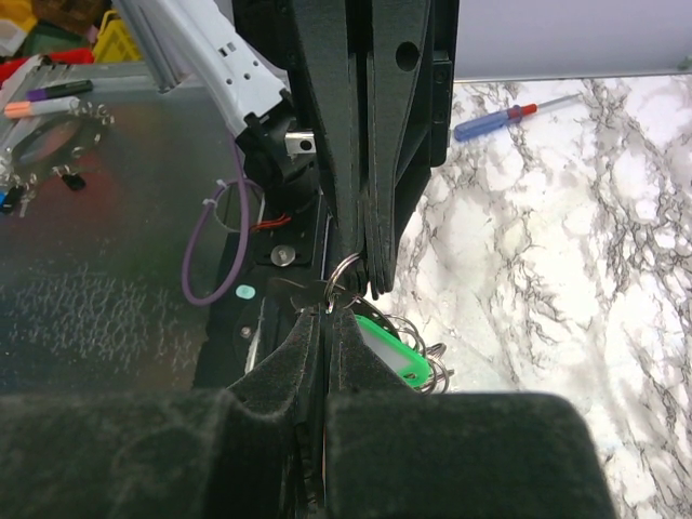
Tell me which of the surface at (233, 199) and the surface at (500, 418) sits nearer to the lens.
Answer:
The surface at (500, 418).
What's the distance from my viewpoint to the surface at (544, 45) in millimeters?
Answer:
650 mm.
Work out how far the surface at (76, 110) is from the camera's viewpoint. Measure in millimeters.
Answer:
697 mm.
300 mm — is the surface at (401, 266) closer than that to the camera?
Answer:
No.
